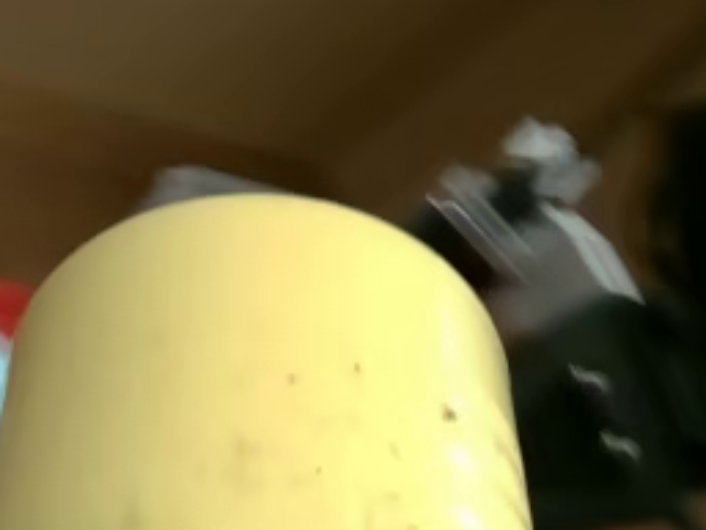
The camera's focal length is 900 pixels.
In the real scene, the surface at (358,366) and the surface at (177,34) are separated by 26 in, point to point.
The distance from the surface at (56,372) to the surface at (553,413) is 8 in.
The picture puts the surface at (177,34) at a depth of 28 in.
Between the surface at (240,468) and the surface at (553,413), the greater distance from the camera belongs to the surface at (553,413).
Of the surface at (545,9) and the surface at (358,366), the one with the larger depth is the surface at (545,9).
The surface at (396,59) has a depth from the camera of 37 in.
